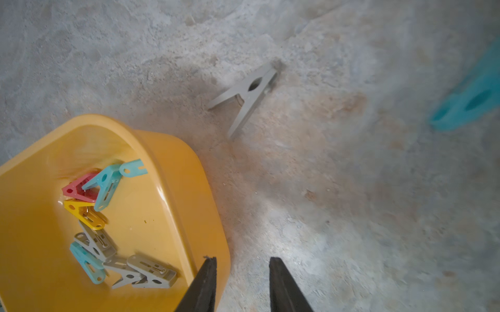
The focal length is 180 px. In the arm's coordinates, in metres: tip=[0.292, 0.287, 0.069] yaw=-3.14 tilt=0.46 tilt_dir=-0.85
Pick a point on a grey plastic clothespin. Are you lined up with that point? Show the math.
Grey plastic clothespin: at (160, 277)
Spot straight below the gripper: (264, 220)
Error right in the picture ≈ -0.098 m
Error up in the picture ≈ -0.064 m
Picture right, in the arm's axes = (cos(yaw), sin(yaw)) = (cos(-3.14), sin(-3.14)) = (-1.000, -0.002)
Picture up, in the arm's axes = (-sin(yaw), cos(yaw)) = (0.002, -1.000)
Move = error right · picture right + error up · picture up = -0.098 · (-1.000, -0.002) + (-0.064) · (0.002, -1.000) = (0.098, 0.064) m
Target = tip + move = (0.292, 0.287) + (0.098, 0.064) = (0.390, 0.351) m
Length of the move = √(0.098² + 0.064²) = 0.117 m
Lined up (within 0.02 m)? 0.117 ≥ 0.02, so no
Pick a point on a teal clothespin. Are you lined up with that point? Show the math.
Teal clothespin: at (84, 257)
Spot straight below the gripper: (264, 220)
Error right in the picture ≈ -0.201 m
Error up in the picture ≈ -0.063 m
Picture right, in the arm's axes = (cos(yaw), sin(yaw)) = (cos(-3.14), sin(-3.14)) = (-1.000, -0.002)
Picture up, in the arm's axes = (-sin(yaw), cos(yaw)) = (0.002, -1.000)
Move = error right · picture right + error up · picture up = -0.201 · (-1.000, -0.002) + (-0.063) · (0.002, -1.000) = (0.201, 0.063) m
Target = tip + move = (0.292, 0.287) + (0.201, 0.063) = (0.493, 0.350) m
Length of the move = √(0.201² + 0.063²) = 0.211 m
Lined up (within 0.02 m)? 0.211 ≥ 0.02, so no
